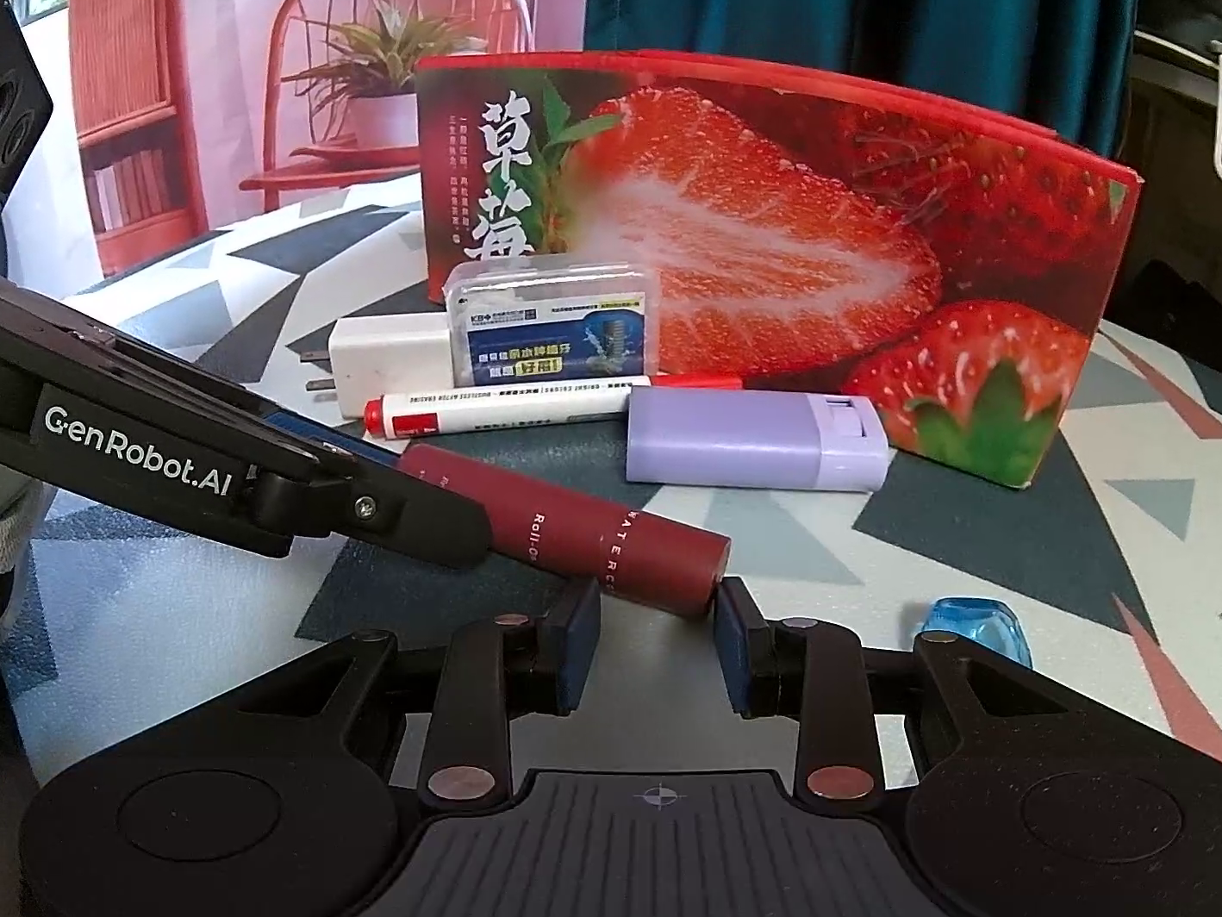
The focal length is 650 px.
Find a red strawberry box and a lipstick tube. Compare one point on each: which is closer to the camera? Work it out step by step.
Red strawberry box: at (924, 254), depth ≈ 20.0 cm
Lipstick tube: at (646, 558), depth ≈ 14.8 cm
Depths: 14.8 < 20.0
Closer to the camera: lipstick tube
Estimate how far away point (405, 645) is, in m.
0.157
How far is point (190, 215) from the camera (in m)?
0.780
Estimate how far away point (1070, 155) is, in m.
0.158
